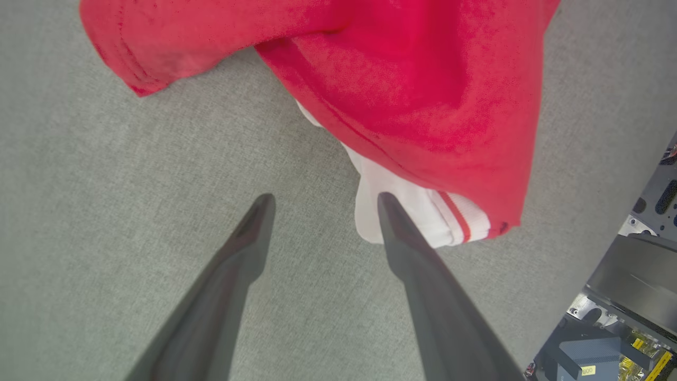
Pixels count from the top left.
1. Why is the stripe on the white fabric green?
It isn't green; it's red.
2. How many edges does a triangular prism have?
Nine edges
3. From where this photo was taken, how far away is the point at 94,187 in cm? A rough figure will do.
16 centimetres
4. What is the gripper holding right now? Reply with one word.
Nothing
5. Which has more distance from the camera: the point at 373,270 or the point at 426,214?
the point at 373,270
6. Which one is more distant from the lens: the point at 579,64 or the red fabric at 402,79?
the point at 579,64
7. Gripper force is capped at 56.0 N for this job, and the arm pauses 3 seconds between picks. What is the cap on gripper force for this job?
The gripper force is capped at 56.0 N.
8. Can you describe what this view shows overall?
A bright red piece of fabric lies on a plain grey surface, with white fabric that has a red stripe showing from beneath it. Two dark gripper fingers reach in from the bottom of the view. Some mechanical or electronic equipment is visible at the right edge.
